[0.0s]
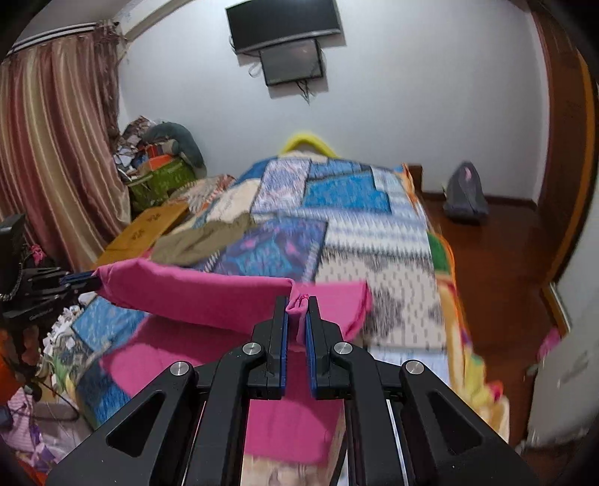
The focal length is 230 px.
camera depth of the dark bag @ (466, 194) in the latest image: 3.8 ft
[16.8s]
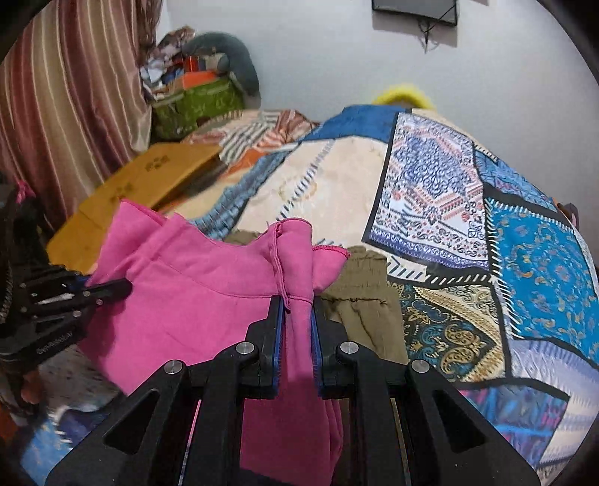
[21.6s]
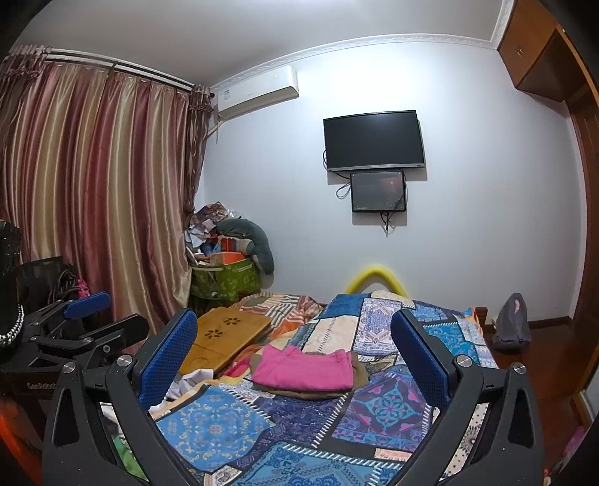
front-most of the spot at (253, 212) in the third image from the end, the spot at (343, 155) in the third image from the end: The spot at (253, 212) in the third image from the end
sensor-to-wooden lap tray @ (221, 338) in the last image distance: 2.8 ft
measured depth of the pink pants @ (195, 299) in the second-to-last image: 0.5 ft
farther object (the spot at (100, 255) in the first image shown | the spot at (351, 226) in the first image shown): The spot at (100, 255) in the first image shown
